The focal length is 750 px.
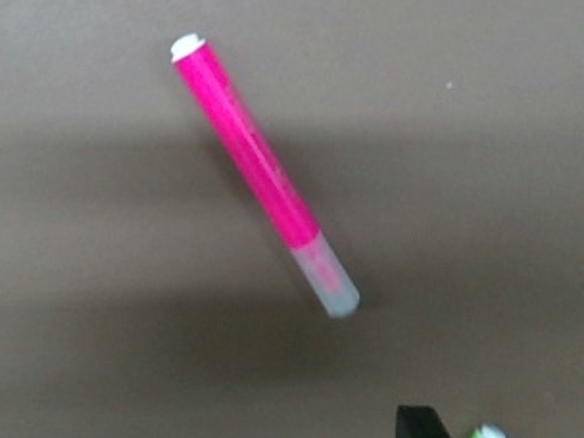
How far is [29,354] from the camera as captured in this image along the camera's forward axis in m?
0.308

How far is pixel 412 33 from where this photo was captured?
0.303m

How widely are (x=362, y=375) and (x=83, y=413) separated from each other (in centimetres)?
12.0

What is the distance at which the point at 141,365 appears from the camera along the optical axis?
317mm

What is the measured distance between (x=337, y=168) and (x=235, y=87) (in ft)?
0.178

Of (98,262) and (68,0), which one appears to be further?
(98,262)

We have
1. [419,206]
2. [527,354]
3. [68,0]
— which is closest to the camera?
[68,0]

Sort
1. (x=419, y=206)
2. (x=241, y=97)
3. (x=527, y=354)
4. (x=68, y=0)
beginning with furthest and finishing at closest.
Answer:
(x=527, y=354), (x=419, y=206), (x=241, y=97), (x=68, y=0)

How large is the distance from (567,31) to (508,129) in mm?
47

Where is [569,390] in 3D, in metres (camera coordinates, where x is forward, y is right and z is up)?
(0.354, 0.123, -0.076)

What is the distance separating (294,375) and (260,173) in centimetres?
9.2

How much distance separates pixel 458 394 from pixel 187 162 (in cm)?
15.9

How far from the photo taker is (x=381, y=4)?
0.978ft

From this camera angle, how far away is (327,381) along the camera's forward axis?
33.4cm

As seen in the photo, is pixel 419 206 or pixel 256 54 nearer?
pixel 256 54

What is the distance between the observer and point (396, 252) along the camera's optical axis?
1.066 ft

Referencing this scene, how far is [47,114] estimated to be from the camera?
0.936ft

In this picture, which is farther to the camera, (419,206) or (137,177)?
(419,206)

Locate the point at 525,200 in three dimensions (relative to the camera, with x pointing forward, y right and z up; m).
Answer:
(0.329, 0.099, 0.009)

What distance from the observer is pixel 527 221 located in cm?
33.2

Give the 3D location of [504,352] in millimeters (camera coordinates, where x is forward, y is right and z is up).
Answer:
(344, 92, -58)

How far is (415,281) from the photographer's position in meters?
0.329

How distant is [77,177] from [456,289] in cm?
16.8
